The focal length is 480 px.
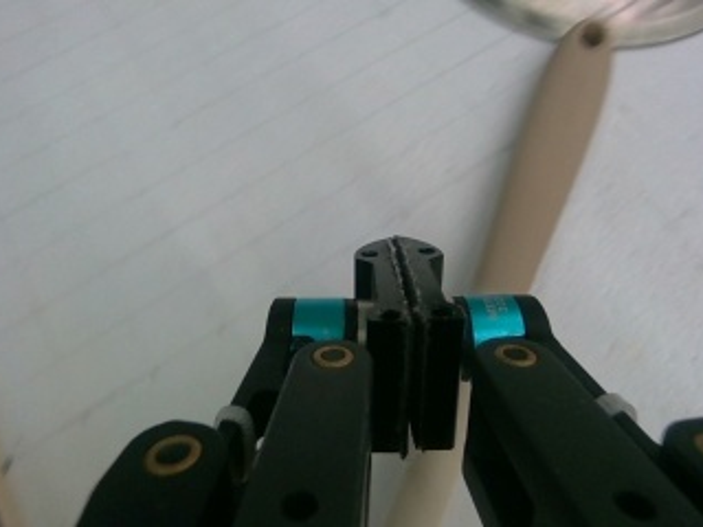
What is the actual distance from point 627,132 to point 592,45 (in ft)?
0.130

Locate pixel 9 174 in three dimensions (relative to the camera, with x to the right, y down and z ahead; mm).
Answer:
(-126, -33, 172)

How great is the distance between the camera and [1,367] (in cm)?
14.8

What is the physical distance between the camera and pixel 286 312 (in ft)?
0.274

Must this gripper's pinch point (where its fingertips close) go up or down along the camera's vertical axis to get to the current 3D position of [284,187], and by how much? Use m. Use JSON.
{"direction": "up", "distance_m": 0.033}

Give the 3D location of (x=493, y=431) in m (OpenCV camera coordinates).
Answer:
(0.020, 0.023, 0.066)

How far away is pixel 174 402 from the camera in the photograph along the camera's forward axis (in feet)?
0.468

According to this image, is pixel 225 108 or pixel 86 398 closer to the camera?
pixel 86 398

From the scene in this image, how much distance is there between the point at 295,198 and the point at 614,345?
0.112 metres

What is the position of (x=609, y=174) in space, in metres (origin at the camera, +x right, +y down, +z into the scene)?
(0.090, -0.031, 0.166)

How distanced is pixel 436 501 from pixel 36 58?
22.0cm

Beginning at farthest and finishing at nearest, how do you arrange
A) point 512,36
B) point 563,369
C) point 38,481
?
point 512,36 > point 38,481 > point 563,369

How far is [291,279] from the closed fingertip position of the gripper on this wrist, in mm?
51

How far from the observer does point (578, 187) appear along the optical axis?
0.165 m

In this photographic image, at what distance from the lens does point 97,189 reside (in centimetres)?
16.9

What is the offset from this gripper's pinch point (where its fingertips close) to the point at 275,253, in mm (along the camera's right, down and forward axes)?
(-32, -10, 47)

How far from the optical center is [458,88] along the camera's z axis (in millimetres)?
180

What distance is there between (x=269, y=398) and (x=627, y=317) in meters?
0.124

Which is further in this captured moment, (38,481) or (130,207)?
(130,207)

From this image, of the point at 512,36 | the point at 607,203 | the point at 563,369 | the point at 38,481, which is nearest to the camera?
the point at 563,369

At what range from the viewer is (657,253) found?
0.156 meters

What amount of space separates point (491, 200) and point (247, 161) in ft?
0.285

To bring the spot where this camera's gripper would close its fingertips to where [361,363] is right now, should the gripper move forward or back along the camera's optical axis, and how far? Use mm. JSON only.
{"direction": "back", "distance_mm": 44}

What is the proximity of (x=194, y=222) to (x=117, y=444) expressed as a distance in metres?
0.073

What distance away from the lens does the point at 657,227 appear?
15.9 centimetres

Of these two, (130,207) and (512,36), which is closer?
(130,207)

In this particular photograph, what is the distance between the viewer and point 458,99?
7.02 inches
